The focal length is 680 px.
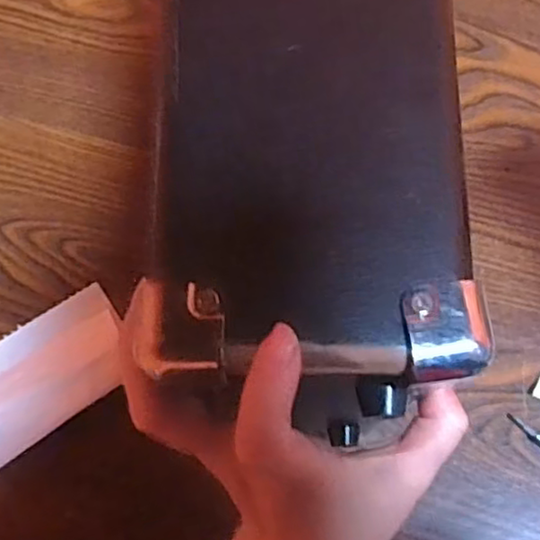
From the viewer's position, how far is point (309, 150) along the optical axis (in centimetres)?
21.0

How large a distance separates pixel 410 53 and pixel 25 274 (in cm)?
29.8

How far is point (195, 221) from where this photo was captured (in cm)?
19.8

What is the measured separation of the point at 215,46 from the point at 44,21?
1.042ft

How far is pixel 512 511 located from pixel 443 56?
0.27 meters

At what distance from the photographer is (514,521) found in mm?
366

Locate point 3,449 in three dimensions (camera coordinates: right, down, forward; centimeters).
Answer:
(-14.9, 10.2, 37.9)

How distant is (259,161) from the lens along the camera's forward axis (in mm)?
207

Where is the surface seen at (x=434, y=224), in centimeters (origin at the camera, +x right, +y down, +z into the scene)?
(4.8, -1.3, 19.8)

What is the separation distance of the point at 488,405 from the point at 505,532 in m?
0.07

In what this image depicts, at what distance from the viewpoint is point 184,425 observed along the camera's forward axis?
0.713 feet

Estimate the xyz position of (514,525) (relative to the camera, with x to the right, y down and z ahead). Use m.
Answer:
(0.137, 0.144, 0.366)

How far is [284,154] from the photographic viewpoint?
209 millimetres

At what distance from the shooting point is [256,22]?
0.22 metres

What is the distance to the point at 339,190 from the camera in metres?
0.20

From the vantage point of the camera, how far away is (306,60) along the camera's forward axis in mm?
219
